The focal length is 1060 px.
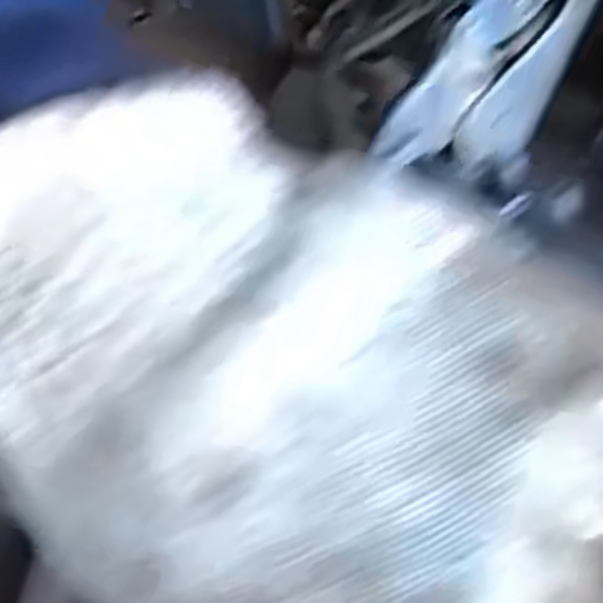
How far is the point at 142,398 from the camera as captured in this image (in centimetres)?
16.3

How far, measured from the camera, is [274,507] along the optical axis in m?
0.162

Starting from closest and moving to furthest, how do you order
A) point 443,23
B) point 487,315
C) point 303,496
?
point 303,496 → point 487,315 → point 443,23

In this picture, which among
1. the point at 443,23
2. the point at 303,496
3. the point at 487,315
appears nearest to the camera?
the point at 303,496

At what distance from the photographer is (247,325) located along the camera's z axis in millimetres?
165

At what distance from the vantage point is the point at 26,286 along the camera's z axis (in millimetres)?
168

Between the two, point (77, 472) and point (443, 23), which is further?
point (443, 23)

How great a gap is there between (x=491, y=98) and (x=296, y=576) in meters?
0.185

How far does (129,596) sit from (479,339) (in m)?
0.072

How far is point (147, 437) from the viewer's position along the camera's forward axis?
0.163 meters

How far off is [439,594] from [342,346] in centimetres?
4.2

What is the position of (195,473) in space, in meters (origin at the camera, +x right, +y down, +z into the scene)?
(-0.016, 0.026, 0.163)

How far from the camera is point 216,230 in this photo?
0.573ft

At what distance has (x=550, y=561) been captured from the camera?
0.564ft

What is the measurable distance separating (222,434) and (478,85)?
0.174 metres

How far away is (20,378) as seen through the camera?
0.170 m

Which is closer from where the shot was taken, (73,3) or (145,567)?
(145,567)

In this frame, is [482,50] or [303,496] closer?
[303,496]

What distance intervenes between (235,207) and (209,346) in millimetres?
26

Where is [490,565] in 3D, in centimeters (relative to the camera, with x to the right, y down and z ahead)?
(3.0, 4.2, 16.5)

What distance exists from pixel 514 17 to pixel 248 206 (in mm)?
161

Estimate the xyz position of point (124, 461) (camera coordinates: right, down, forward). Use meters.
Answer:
(-0.027, 0.024, 0.164)

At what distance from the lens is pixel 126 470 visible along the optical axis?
164 mm
